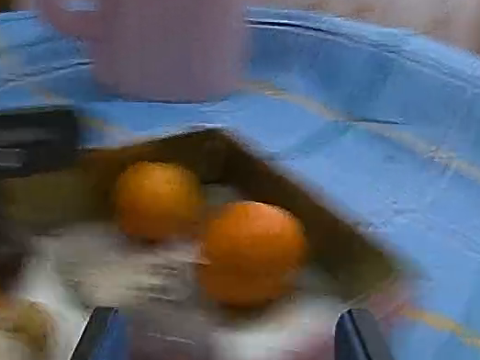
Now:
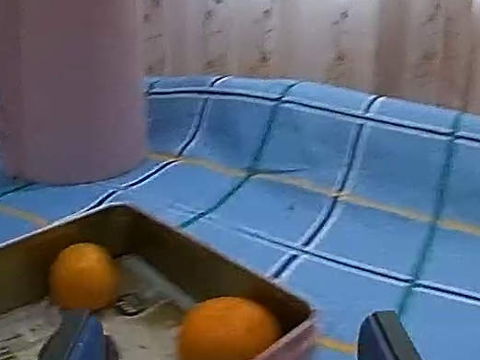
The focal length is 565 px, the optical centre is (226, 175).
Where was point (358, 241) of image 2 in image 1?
[453, 209]
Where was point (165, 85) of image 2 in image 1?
[271, 16]
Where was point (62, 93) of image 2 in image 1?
[164, 7]
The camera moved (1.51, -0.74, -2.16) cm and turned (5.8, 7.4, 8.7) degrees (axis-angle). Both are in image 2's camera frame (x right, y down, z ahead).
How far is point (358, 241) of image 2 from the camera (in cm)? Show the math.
Same point in image 1: (453, 209)
Lens distortion: too large to triangulate
Estimated depth ≈ 37.7 cm
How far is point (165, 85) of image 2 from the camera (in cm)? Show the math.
Same point in image 1: (271, 16)
Lens distortion: too large to triangulate
Estimated depth ≈ 56.9 cm
